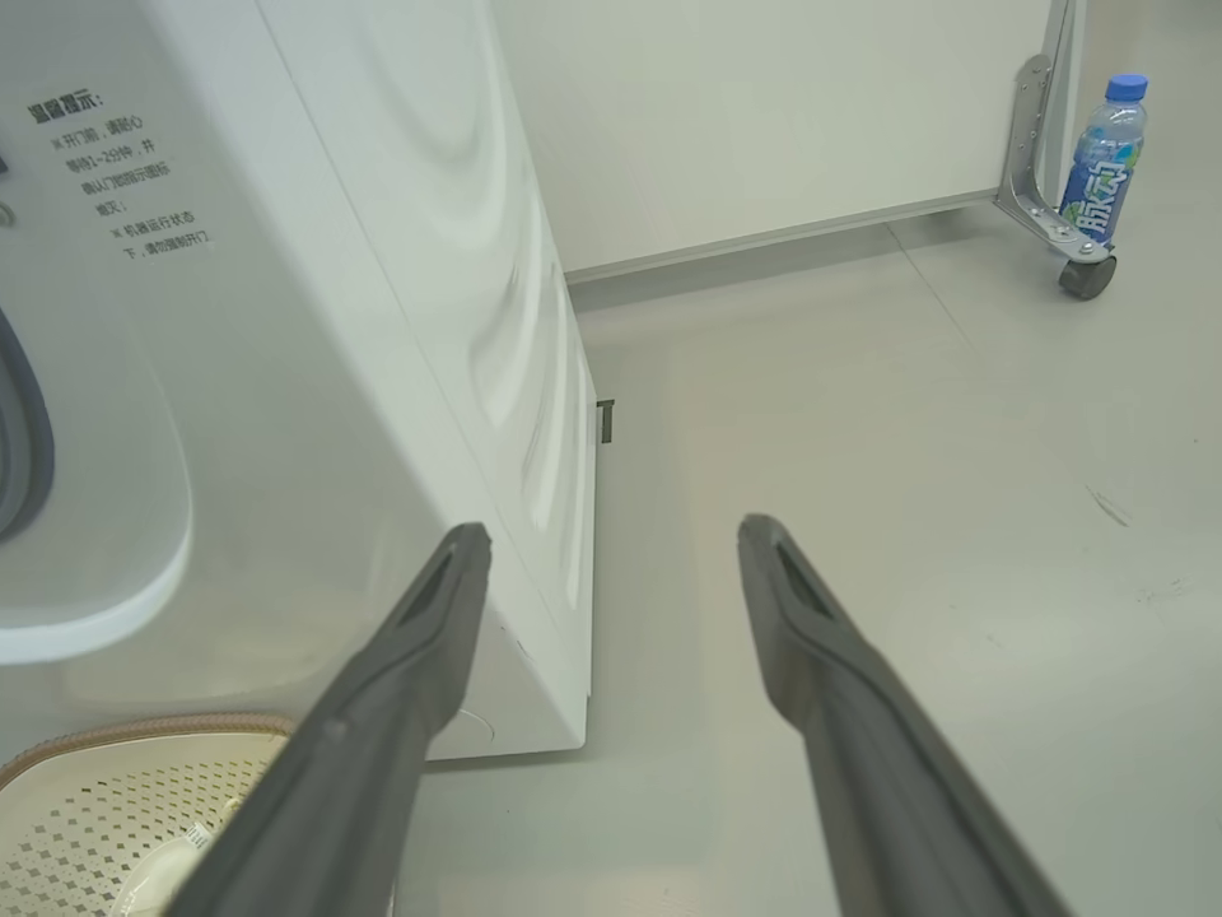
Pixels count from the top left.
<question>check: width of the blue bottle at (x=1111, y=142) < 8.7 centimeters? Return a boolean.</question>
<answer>True</answer>
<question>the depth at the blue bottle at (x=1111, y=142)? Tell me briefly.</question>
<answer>70.5 centimeters from the camera.</answer>
